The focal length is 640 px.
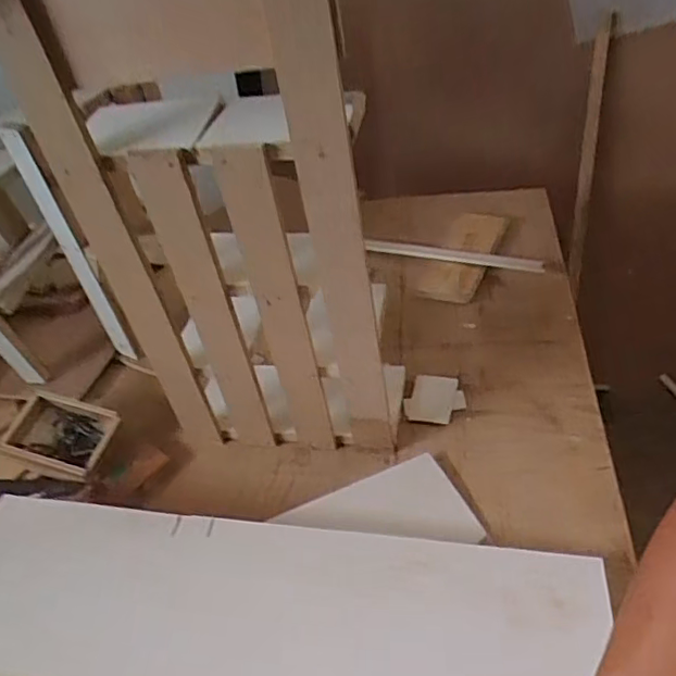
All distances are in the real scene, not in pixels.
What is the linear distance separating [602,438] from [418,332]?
0.314 m

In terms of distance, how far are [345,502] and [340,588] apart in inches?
4.42

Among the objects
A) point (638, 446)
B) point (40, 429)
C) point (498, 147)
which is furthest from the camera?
point (638, 446)

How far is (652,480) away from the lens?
1639 millimetres

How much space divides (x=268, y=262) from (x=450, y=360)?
14.80 inches

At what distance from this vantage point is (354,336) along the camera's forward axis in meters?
0.695

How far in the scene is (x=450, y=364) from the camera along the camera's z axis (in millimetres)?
889

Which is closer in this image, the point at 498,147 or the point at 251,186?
the point at 251,186

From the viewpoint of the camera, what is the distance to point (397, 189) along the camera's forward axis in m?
1.184

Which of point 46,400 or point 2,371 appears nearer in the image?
point 46,400

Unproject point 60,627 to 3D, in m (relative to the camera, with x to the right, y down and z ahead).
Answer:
(-0.253, 0.264, 0.579)

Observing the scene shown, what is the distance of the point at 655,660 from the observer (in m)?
0.396

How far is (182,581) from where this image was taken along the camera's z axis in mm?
623

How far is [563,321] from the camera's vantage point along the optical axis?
89.4cm

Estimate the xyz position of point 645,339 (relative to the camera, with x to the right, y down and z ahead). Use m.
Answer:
(0.917, 0.005, 1.902)

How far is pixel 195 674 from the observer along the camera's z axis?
22.32 inches

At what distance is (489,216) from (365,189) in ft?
0.793

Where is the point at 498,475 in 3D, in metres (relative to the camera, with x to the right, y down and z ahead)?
(0.187, 0.160, 0.742)

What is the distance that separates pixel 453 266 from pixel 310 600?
0.566 meters

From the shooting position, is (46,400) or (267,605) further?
(46,400)

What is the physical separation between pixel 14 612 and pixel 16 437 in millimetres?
325

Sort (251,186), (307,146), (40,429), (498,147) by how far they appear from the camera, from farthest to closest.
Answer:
(498,147)
(40,429)
(251,186)
(307,146)

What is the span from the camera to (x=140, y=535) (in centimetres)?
67.1
